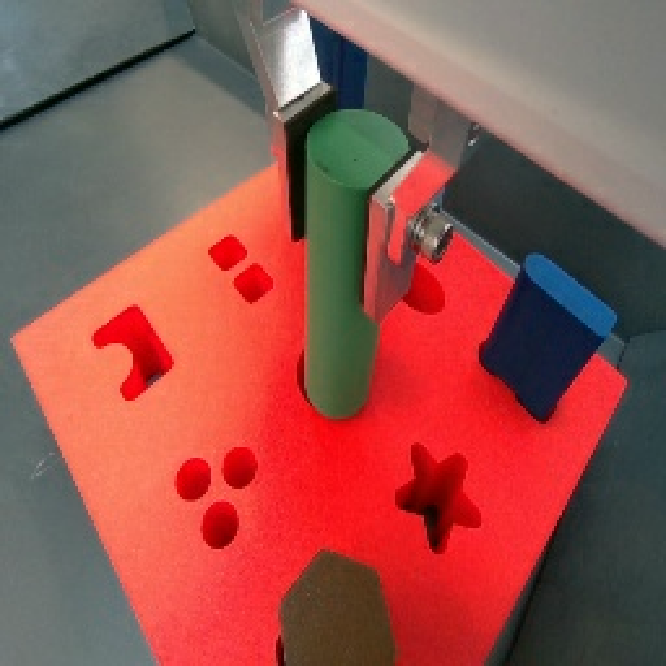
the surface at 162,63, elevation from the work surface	0.0cm.
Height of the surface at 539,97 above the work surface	18.7cm.
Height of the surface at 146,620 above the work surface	4.9cm.
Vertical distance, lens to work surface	22.0cm.
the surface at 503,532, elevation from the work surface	4.6cm.
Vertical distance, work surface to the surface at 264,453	4.8cm.
